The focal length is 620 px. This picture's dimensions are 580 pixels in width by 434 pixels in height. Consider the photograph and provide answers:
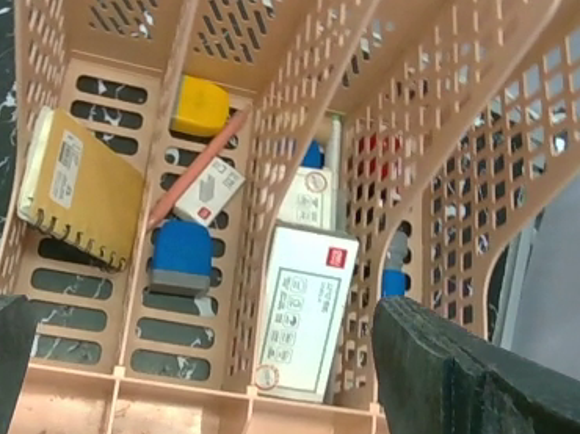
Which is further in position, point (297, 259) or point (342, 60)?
point (297, 259)

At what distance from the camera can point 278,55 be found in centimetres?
47.0

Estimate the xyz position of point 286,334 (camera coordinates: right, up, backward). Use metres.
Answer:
(-0.003, -0.075, -0.395)

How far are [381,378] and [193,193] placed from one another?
343 mm

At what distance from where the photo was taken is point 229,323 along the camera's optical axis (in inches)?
18.08

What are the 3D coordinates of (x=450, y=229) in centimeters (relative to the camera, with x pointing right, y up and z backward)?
(12.7, -1.0, -50.8)

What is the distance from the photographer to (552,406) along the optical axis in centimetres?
8.2

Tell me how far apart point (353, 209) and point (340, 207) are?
12 millimetres

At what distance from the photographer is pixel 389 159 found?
0.447 m

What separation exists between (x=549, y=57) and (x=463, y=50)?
3.53 inches

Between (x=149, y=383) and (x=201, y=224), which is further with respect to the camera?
(x=201, y=224)

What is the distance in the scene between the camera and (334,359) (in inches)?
17.30

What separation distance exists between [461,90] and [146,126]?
0.251 metres

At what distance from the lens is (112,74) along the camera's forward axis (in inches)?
19.66

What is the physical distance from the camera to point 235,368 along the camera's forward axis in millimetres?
414

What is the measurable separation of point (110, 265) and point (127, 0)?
187 millimetres

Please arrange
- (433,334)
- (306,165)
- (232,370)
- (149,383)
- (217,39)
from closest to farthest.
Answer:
(433,334)
(149,383)
(232,370)
(217,39)
(306,165)

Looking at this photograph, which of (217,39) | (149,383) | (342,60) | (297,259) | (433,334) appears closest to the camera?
(433,334)

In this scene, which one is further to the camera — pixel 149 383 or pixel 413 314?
pixel 149 383

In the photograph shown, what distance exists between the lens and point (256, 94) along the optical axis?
0.522 metres

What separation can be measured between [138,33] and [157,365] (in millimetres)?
247

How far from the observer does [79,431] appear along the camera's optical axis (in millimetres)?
402

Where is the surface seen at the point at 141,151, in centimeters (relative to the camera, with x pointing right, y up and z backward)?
(-11.9, 5.2, -48.6)
